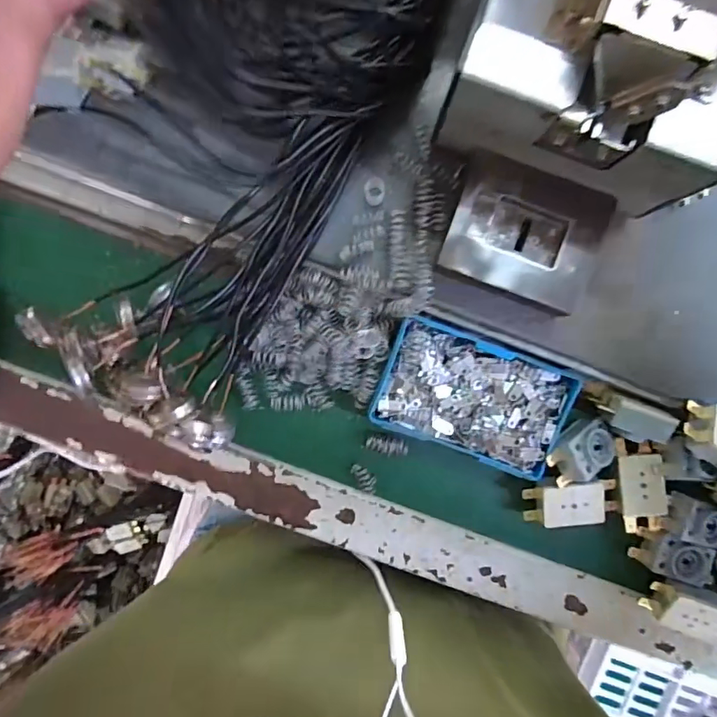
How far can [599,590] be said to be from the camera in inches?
13.13

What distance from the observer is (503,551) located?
1.089ft

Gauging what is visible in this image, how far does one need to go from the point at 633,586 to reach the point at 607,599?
0.063ft

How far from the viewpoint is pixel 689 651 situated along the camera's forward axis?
1.106ft

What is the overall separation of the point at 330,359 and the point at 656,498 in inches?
8.69

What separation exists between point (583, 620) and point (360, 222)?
0.30 m

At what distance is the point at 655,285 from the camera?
0.951ft

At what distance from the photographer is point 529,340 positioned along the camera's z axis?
0.991 feet

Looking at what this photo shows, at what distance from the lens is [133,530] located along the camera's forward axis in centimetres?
81.1

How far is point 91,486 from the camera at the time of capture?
844mm

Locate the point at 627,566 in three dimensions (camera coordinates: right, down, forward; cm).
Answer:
(17.9, 13.8, 32.9)

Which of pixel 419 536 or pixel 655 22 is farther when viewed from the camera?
pixel 419 536

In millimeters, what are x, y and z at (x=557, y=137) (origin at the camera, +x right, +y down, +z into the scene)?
(90, -100, 226)

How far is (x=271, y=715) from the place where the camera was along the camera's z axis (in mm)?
241

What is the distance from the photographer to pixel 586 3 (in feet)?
0.66

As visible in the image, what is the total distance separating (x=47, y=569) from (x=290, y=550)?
1.751ft

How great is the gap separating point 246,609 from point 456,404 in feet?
0.61

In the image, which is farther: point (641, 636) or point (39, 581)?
point (39, 581)

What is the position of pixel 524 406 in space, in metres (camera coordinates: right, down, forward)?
(0.103, 0.030, 0.308)

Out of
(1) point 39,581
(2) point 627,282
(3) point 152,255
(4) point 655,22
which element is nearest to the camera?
(4) point 655,22

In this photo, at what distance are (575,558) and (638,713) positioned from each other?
1.299 feet

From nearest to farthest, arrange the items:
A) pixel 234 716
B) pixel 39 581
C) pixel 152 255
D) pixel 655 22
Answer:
pixel 655 22 < pixel 234 716 < pixel 152 255 < pixel 39 581
